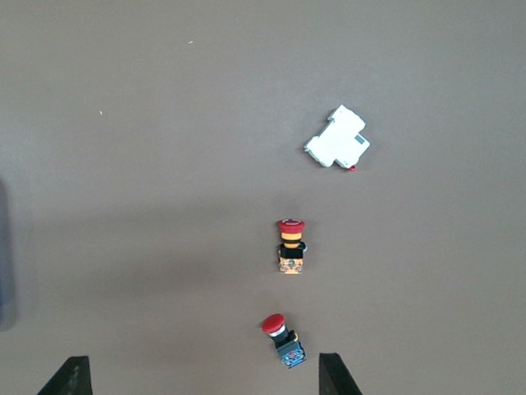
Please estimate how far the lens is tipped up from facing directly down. 6°
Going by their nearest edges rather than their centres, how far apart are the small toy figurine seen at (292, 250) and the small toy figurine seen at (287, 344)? 7 cm
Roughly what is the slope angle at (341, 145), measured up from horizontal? 2°
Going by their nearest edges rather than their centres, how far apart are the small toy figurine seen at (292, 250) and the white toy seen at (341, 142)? 8 cm
